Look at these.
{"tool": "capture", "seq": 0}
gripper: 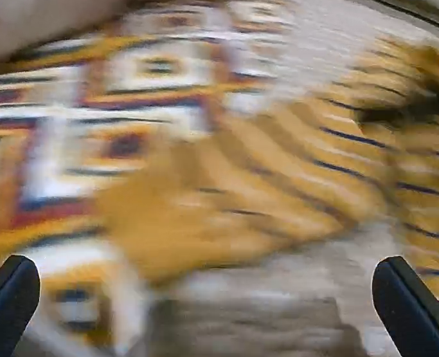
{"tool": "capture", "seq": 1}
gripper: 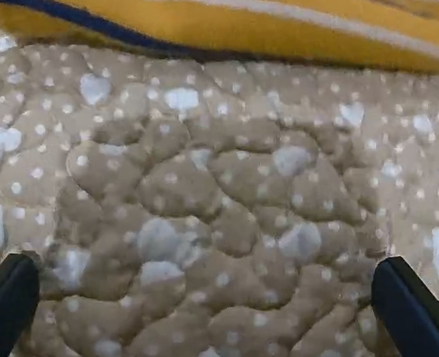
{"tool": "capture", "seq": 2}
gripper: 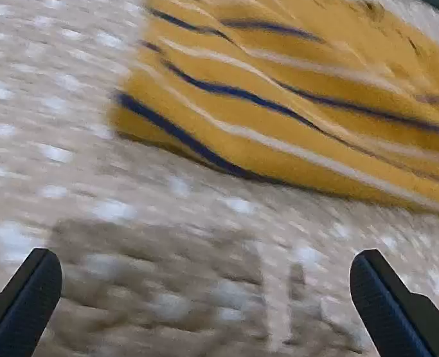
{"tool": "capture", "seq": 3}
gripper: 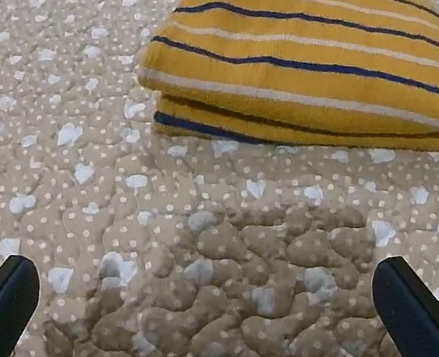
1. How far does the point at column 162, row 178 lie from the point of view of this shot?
20.9 centimetres.
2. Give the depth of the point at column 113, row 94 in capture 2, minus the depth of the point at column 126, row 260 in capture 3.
4.7 centimetres.
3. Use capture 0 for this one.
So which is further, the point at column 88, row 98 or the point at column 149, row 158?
The point at column 88, row 98.
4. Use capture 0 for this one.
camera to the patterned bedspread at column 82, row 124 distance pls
27.9 centimetres.
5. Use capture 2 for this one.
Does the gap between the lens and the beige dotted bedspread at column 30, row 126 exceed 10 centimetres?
Yes.
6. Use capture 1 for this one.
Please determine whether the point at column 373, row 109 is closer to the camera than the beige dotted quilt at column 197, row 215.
No.
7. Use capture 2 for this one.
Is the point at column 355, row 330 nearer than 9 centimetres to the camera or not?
No.
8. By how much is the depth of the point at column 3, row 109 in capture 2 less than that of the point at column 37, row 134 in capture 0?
7.3 centimetres.
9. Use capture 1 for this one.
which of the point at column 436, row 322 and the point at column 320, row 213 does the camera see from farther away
The point at column 320, row 213.
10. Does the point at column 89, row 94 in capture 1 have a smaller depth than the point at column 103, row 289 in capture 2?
Yes.
